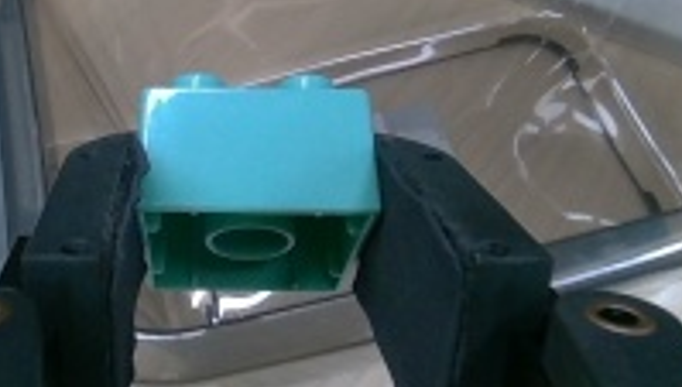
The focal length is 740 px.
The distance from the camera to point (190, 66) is 32.6 cm.
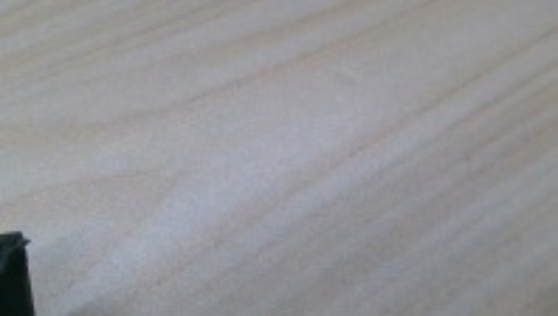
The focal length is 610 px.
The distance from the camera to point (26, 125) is 11.7 cm.
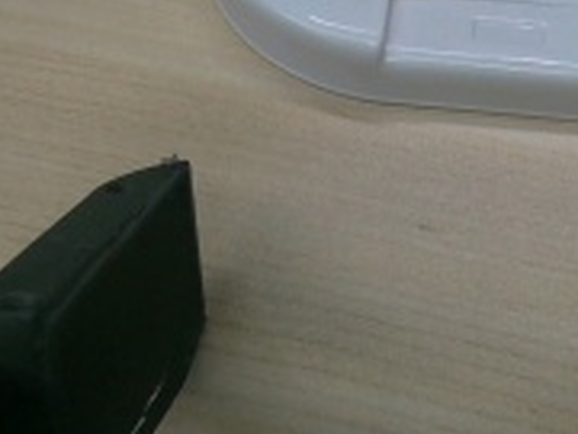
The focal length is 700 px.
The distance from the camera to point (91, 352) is 7.0 cm.
